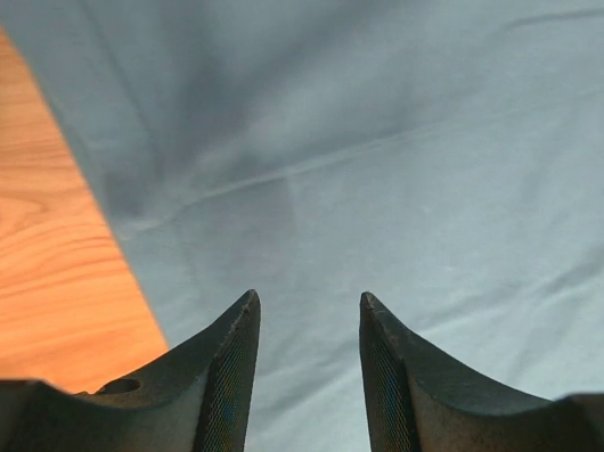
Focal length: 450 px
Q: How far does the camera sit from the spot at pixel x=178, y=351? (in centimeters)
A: The spot at pixel x=178, y=351 sits about 9.3 cm away.
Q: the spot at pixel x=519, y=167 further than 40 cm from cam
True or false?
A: False.
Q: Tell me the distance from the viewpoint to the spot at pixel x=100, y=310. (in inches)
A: I'd say 7.6 in.
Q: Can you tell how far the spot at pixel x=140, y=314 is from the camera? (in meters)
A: The depth is 0.199 m.
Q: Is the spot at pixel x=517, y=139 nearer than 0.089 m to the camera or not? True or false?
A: False.
